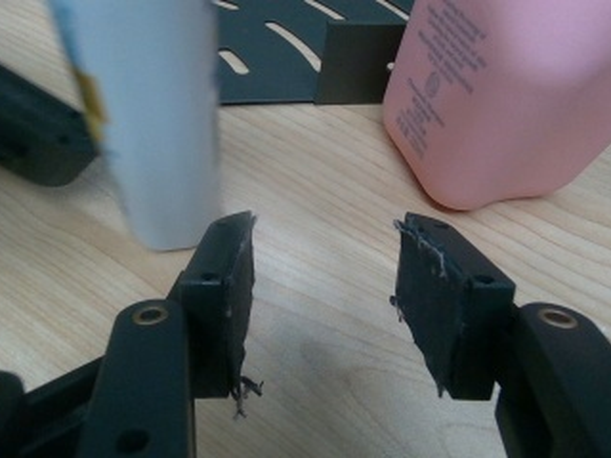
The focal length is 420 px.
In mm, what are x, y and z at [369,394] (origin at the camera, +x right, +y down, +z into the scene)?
(19, 48, 122)

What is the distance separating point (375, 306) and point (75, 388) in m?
0.10

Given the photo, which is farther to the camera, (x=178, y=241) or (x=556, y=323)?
(x=178, y=241)

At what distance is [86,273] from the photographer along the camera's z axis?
132 mm

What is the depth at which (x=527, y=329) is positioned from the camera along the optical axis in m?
0.07

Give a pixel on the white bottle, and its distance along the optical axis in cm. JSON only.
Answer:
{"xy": [144, 115], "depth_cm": 9.6}

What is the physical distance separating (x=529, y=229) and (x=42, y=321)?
0.18 m

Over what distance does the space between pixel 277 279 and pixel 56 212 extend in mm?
83

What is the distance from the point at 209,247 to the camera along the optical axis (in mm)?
82

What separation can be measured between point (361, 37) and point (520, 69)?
77 millimetres

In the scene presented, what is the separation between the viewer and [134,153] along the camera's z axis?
10.5cm

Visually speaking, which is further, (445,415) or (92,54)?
(445,415)

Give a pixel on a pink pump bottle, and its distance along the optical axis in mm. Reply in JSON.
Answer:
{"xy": [529, 90], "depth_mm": 118}

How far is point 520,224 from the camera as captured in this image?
170 millimetres

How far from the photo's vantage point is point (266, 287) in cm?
13.8

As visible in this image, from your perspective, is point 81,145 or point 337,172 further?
point 337,172

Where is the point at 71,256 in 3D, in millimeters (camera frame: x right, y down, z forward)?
(-78, 9, 135)

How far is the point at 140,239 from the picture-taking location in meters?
0.14

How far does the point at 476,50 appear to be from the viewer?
4.91 inches
